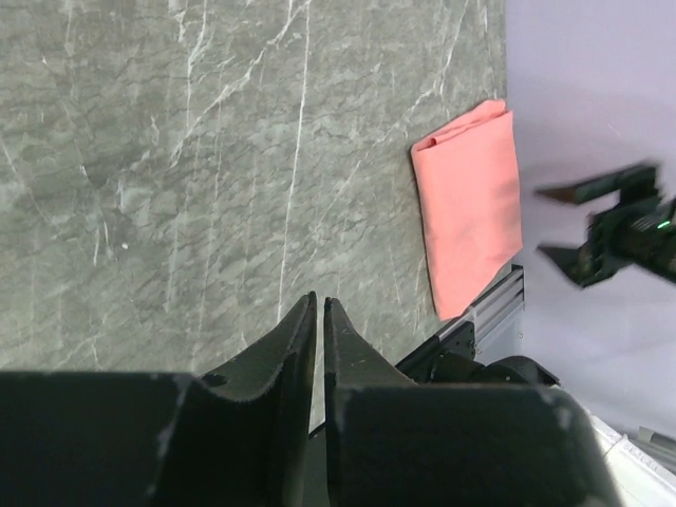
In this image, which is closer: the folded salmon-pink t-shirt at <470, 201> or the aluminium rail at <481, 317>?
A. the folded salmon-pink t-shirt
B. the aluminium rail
A
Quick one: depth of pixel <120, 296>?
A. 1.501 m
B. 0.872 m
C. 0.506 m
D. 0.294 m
D
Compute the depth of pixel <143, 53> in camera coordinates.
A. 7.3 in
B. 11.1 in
B
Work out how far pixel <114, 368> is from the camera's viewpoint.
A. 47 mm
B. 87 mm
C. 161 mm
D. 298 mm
D
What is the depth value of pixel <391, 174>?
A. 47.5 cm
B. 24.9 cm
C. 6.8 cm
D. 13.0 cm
A
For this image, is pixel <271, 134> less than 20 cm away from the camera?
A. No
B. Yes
A
